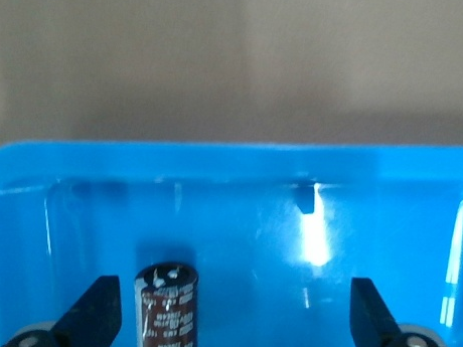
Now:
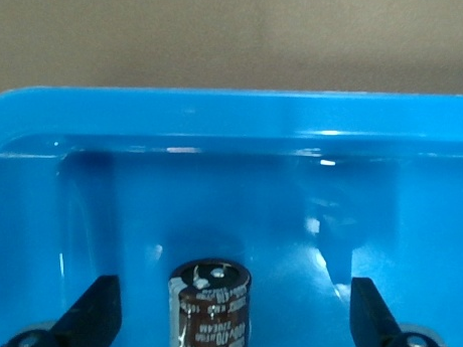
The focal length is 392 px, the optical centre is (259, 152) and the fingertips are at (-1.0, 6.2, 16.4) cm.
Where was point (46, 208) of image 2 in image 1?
[40, 226]
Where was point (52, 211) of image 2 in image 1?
[45, 228]
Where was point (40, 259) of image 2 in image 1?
[36, 266]
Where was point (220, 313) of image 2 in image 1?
[172, 305]
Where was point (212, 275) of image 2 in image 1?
[169, 275]
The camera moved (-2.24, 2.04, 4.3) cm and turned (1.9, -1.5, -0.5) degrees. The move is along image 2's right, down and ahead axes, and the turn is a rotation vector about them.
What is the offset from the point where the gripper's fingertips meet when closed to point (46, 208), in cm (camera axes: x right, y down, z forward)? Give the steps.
In image 1: (40, 226)
Lens distortion: small
Corrected for the turn = (40, 226) rotated by (-1.9, 1.5, 0.5) degrees = (51, 237)
Shift in y = 237 − 208 = 29 px
Pixels from centre = 237 − 152 = 85 px
Depth = (focal length × move down − pixels from centre × move ahead) ÷ shift = (392 × 2.04 − 85 × 4.3) ÷ 29 = (799.68 − 365.5) ÷ 29 = 434.18 ÷ 29 = 15.0 cm
Right of the camera = (x − centre x) × depth ÷ focal length = (46 − 259) × 15.0 ÷ 392 = -8.2 cm
Down from the camera = (y − centre y) × depth ÷ focal length = (208 − 152) × 15.0 ÷ 392 = 2.1 cm
From the fingertips = (right, down, depth) − fingertips = (-8.2, 2.1, 15.0) − (-1.0, 6.2, 16.4) = (-7.2, -4.1, -1.4) cm
Between the fingers? no
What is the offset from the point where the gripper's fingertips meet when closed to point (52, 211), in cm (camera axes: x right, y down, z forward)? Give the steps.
In image 1: (45, 228)
Lens distortion: small
Corrected for the turn = (45, 228) rotated by (-1.9, 1.5, 0.5) degrees = (56, 239)
Shift in y = 239 − 211 = 28 px
Pixels from centre = 239 − 152 = 87 px
Depth = (focal length × move down − pixels from centre × move ahead) ÷ shift = (392 × 2.04 − 87 × 4.3) ÷ 28 = (799.68 − 374.1) ÷ 28 = 425.58 ÷ 28 = 15.2 cm
Right of the camera = (x − centre x) × depth ÷ focal length = (52 − 259) × 15.2 ÷ 392 = -8.0 cm
Down from the camera = (y − centre y) × depth ÷ focal length = (211 − 152) × 15.2 ÷ 392 = 2.3 cm
From the fingertips = (right, down, depth) − fingertips = (-8.0, 2.3, 15.2) − (-1.0, 6.2, 16.4) = (-7.0, -3.9, -1.2) cm
Between the fingers? no
